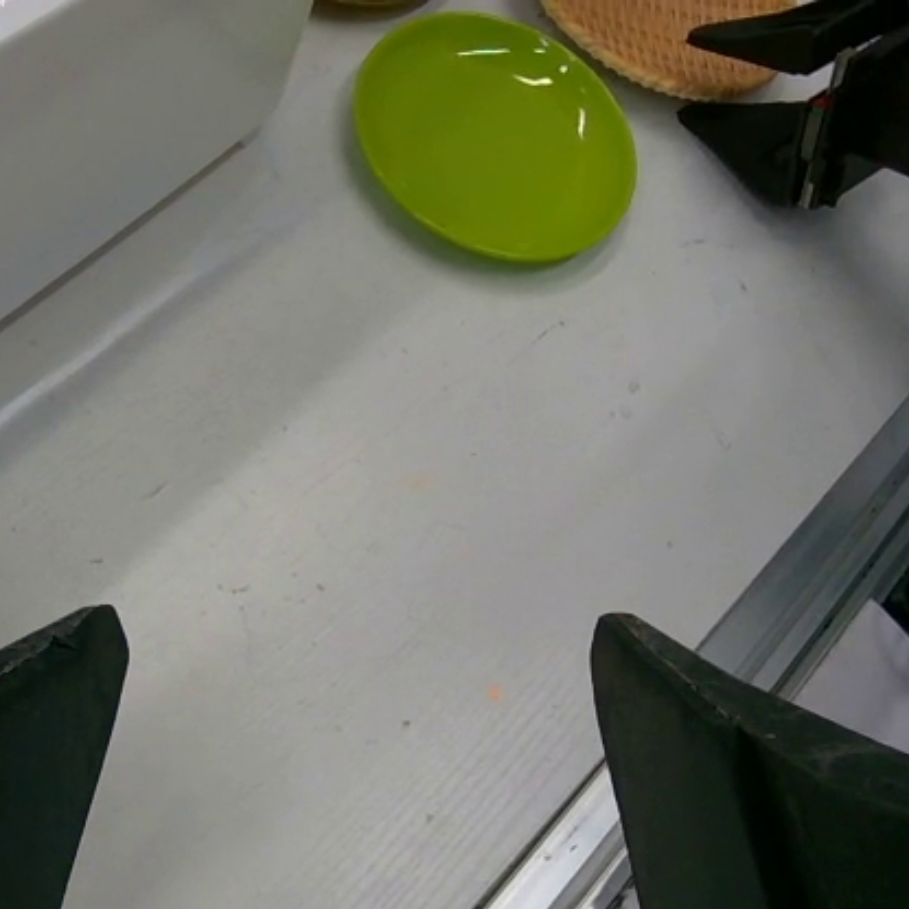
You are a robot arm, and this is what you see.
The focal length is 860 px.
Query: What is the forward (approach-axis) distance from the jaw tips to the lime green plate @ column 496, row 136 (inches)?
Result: About 14.3 inches along the axis.
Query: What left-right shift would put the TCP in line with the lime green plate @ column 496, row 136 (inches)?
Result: 2.4 inches right or so.
